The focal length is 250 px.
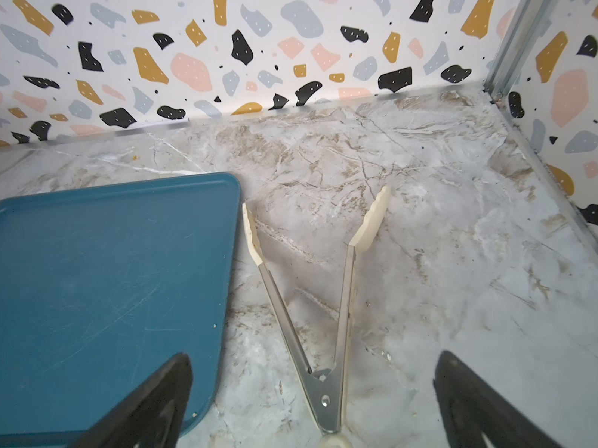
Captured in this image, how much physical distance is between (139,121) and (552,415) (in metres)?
0.651

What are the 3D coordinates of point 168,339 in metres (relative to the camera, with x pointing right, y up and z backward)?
(-0.126, -0.106, -0.254)

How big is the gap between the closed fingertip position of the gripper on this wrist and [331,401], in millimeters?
97

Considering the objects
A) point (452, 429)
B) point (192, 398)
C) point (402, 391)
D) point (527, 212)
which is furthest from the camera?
point (527, 212)

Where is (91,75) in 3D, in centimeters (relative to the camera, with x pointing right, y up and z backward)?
(-32.6, 22.0, -41.6)

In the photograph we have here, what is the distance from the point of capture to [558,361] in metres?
0.197

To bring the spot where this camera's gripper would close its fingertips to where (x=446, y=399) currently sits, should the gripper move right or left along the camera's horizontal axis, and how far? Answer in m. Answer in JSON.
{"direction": "right", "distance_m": 0.047}

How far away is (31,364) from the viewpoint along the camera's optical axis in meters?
0.264

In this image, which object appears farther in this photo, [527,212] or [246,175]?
[246,175]

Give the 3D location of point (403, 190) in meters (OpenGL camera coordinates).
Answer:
(0.130, 0.039, -0.304)

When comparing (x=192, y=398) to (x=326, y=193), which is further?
(x=326, y=193)

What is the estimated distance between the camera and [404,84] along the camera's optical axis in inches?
16.36

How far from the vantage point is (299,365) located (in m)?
0.186

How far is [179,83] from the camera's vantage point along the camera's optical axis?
425mm

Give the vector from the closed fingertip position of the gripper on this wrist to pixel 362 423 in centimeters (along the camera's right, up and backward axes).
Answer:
(4.7, -10.0, -10.6)

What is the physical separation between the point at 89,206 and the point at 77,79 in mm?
210

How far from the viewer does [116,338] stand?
26.2cm

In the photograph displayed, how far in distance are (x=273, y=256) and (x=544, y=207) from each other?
0.307m

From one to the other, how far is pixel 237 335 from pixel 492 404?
224 mm

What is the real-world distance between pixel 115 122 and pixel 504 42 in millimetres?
661

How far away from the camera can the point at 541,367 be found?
0.646 feet

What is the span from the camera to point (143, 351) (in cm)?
25.2

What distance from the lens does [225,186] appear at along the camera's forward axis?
1.144 ft

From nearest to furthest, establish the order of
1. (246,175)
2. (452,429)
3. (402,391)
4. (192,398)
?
(452,429)
(402,391)
(192,398)
(246,175)

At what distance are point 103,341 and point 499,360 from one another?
368mm

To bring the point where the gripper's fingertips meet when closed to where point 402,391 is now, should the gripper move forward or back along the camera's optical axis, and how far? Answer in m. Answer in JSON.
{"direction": "forward", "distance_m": 0.111}

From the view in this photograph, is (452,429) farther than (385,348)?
No
